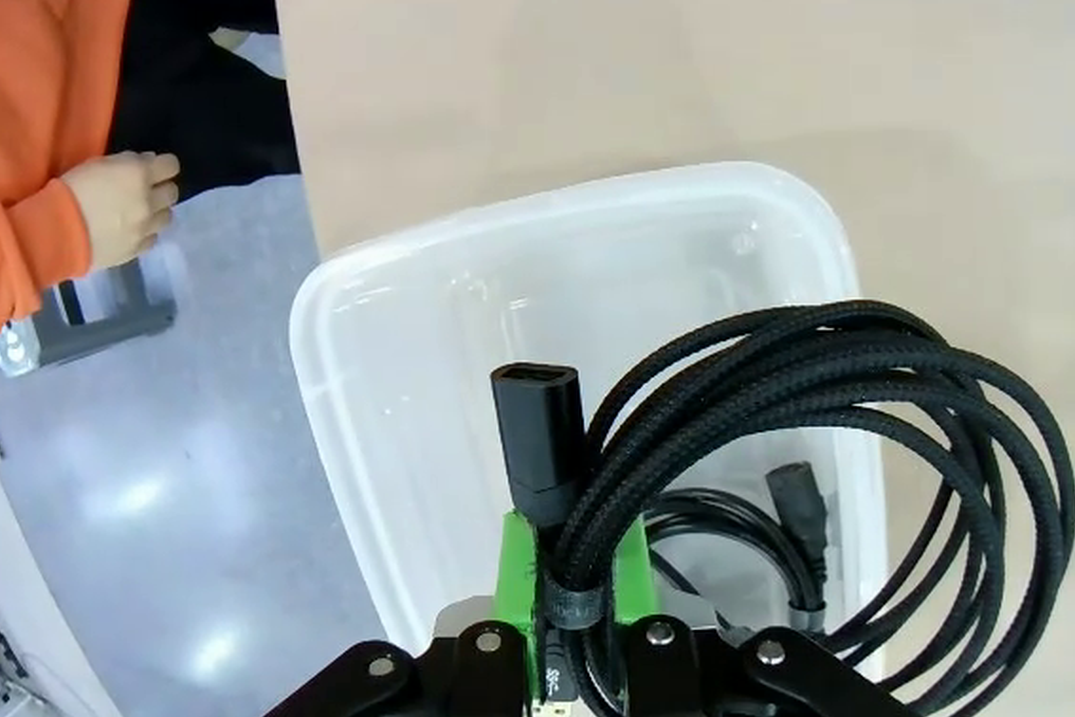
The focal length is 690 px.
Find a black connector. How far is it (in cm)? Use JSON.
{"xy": [537, 397], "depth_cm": 12.5}
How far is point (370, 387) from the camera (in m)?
0.286
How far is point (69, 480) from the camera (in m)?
2.003
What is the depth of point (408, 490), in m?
0.308
